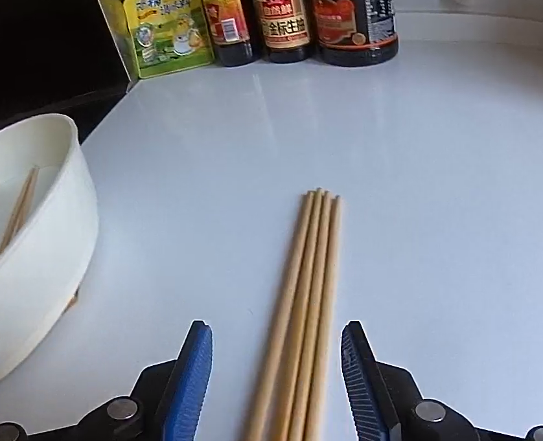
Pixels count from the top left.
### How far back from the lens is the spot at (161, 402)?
7.9 cm.

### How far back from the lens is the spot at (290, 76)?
44.9 cm.

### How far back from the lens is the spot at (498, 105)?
33.5 cm.

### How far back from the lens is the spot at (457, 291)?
20.7 cm.

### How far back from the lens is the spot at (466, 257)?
22.2 cm.

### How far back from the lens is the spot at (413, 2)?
45.6 cm.

